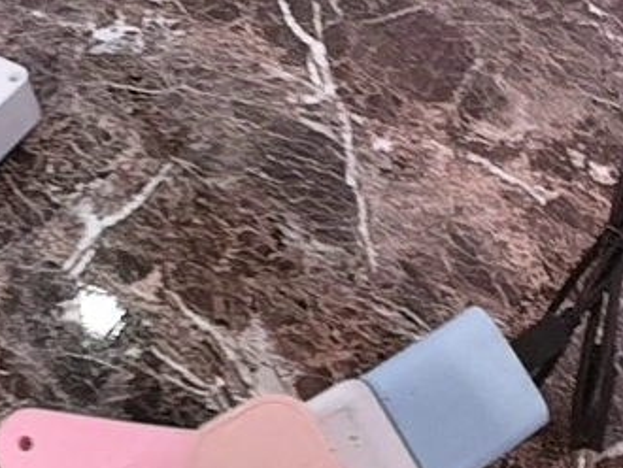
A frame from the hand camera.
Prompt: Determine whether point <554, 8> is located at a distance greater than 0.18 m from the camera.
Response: Yes.

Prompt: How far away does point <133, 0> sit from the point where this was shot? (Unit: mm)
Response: 345 mm.

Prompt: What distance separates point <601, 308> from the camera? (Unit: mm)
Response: 208 mm.

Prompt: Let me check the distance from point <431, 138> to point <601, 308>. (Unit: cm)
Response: 12.4 cm.

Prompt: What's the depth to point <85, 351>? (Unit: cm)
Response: 26.1 cm.

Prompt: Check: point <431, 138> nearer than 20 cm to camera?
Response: No.

